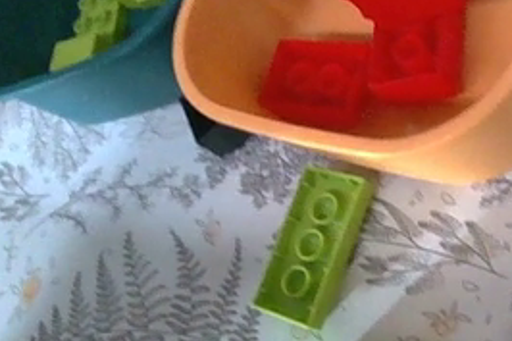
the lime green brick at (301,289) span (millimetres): 63
